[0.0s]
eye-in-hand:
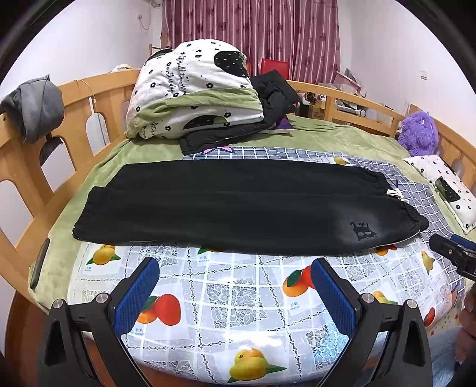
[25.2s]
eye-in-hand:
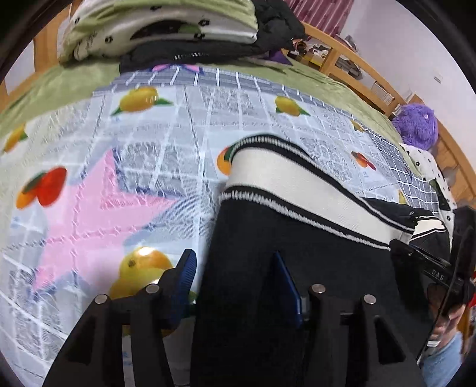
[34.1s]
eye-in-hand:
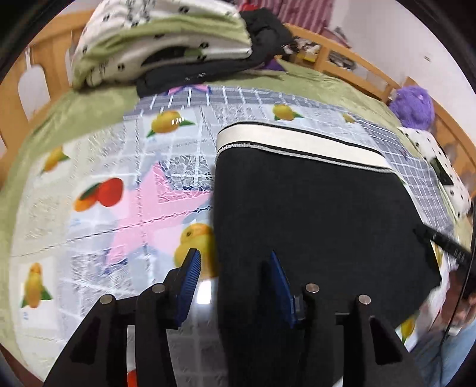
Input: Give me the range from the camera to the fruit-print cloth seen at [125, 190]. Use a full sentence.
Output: The distance from the camera to the fruit-print cloth seen at [125, 190] is 21.0 cm.
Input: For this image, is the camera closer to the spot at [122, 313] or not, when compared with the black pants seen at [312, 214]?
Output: yes
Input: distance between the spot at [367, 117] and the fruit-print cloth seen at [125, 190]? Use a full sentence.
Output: A string stretched from the spot at [367, 117] to the fruit-print cloth seen at [125, 190] would measure 84.5 cm.
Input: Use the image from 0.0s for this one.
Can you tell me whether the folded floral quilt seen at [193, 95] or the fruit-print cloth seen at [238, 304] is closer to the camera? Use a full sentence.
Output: Of the folded floral quilt seen at [193, 95] and the fruit-print cloth seen at [238, 304], nearest the camera position is the fruit-print cloth.
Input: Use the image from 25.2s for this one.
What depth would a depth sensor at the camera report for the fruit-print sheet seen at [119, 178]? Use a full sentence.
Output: The range from the camera to the fruit-print sheet seen at [119, 178] is 14.2 cm.
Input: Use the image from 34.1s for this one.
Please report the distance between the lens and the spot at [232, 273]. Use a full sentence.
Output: The spot at [232, 273] appears at a camera distance of 13.1 cm.
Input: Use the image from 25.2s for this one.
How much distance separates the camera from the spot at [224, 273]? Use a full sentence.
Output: The camera is separated from the spot at [224, 273] by 10.4 cm.
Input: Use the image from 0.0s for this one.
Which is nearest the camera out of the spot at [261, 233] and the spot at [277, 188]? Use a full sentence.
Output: The nearer to the camera, of the spot at [261, 233] and the spot at [277, 188], is the spot at [261, 233].
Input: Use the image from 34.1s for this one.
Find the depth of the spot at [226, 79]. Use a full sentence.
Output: The camera's distance to the spot at [226, 79] comes out to 47.0 cm.
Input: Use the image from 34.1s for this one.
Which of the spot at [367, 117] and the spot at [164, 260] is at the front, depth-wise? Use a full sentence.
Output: Between the spot at [367, 117] and the spot at [164, 260], the lens is nearest to the spot at [164, 260].
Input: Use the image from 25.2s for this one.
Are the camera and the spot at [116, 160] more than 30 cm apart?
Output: no
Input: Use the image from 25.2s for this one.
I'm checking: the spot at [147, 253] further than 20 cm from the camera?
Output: no
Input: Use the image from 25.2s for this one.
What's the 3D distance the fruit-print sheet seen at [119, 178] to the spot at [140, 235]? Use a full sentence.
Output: The spot at [140, 235] lies at a distance from the fruit-print sheet seen at [119, 178] of about 6.1 cm.
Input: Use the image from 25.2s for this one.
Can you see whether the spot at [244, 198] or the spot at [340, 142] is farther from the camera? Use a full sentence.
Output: Given the spot at [244, 198] and the spot at [340, 142], the farther one from the lens is the spot at [340, 142].
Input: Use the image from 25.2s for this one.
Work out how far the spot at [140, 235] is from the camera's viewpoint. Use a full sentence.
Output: The camera sees the spot at [140, 235] at a depth of 12.3 cm.
